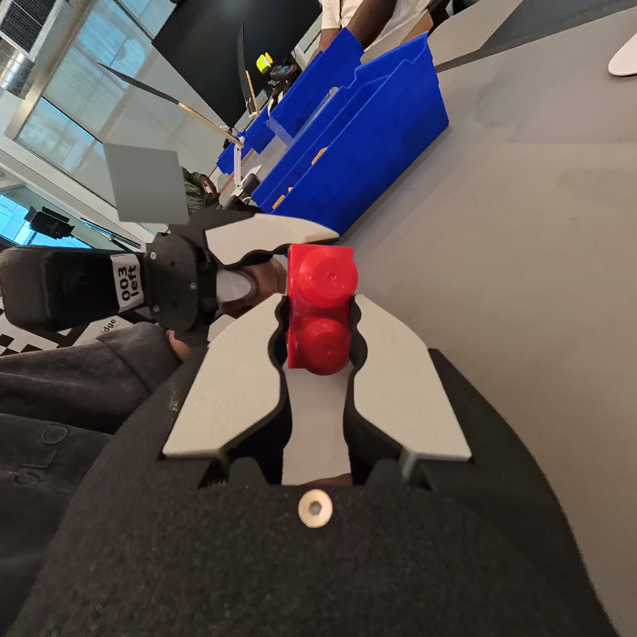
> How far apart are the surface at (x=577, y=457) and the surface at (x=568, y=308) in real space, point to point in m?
0.09m
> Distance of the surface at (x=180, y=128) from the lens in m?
4.08m
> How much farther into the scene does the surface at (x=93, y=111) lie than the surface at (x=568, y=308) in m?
3.57m
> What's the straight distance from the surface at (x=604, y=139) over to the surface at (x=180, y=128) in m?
5.22m
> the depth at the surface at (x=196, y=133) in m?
4.15m
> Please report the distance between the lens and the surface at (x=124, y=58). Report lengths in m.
3.57m
